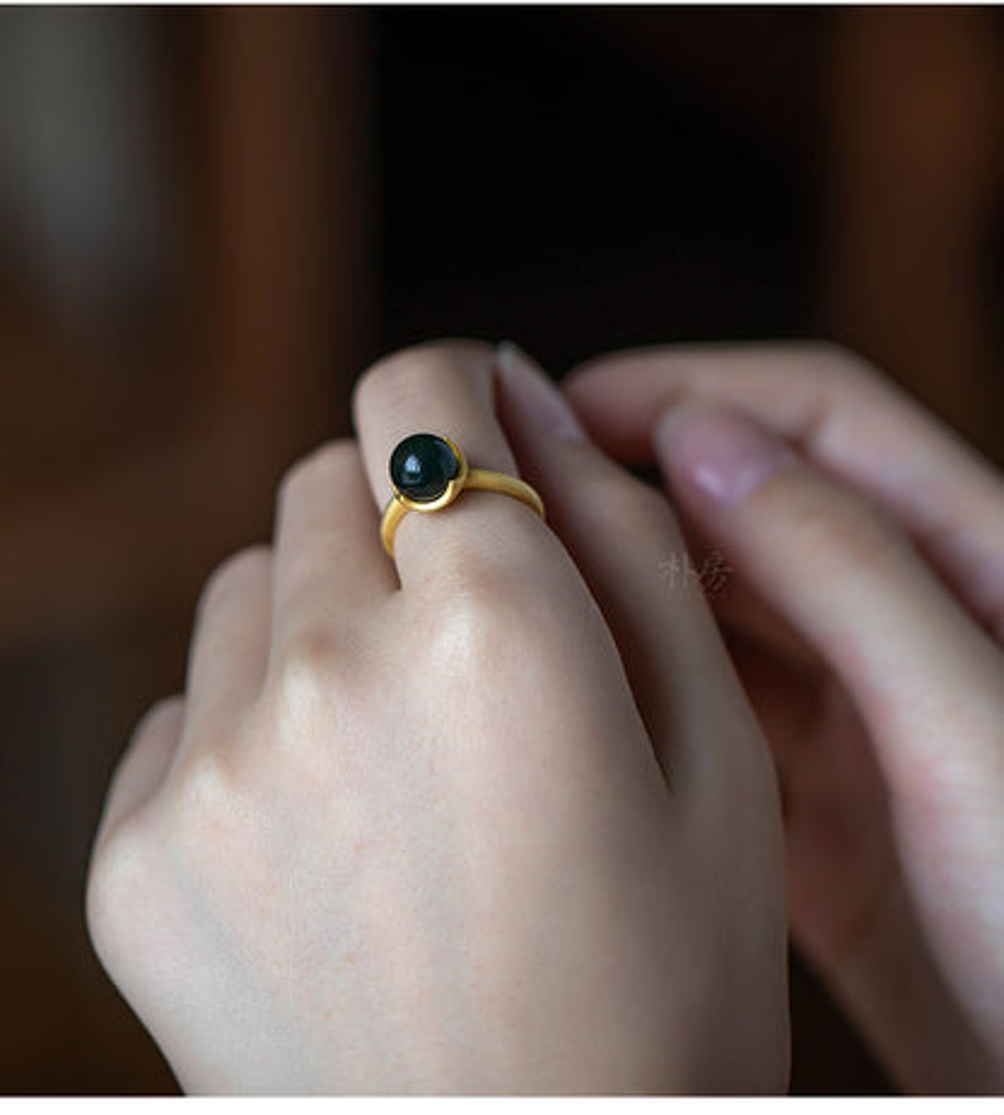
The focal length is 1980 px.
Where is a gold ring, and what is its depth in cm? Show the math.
Position in the image: (440, 481)
Endpoints: (392, 483), (527, 483)
Span in the image = 527 - 392 = 135 px
True span ≈ 1.6 cm
Depth = focal length * true span / span in the image = 1980 * 1.6 / 135 = 23.5 cm
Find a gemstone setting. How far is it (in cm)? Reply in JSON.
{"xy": [423, 466], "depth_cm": 23.9}
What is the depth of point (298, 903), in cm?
23.7
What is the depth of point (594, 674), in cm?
22.7
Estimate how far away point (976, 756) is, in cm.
26.0
